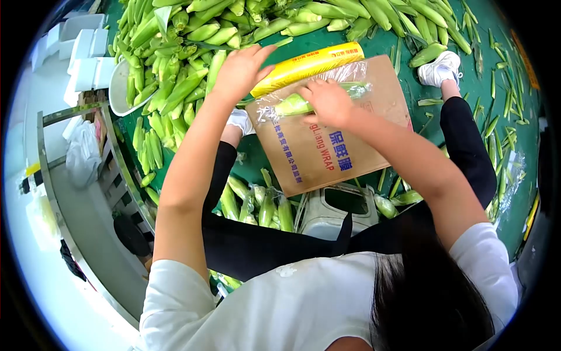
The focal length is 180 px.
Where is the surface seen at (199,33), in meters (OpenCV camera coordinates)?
(-0.255, -0.454, 0.412)

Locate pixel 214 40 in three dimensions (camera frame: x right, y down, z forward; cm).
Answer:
(-21.9, -45.5, 46.7)

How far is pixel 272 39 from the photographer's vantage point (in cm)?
56.3

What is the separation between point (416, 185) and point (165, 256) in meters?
0.40

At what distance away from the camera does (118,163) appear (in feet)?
2.63

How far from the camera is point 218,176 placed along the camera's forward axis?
50.6cm

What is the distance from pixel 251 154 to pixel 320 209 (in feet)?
1.25

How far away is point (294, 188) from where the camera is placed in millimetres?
533

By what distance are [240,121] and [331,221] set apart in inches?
17.30

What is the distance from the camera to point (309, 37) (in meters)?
0.54

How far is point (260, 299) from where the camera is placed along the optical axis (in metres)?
0.17

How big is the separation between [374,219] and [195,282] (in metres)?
0.51

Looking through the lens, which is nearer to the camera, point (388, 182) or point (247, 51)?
point (247, 51)

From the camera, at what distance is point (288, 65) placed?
511mm

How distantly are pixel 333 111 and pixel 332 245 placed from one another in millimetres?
285

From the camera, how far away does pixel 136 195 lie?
86.9 cm

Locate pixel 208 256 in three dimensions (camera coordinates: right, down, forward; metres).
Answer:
(-0.156, 0.190, 0.351)

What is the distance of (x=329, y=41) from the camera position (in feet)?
1.75

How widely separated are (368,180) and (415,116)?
33.8 centimetres
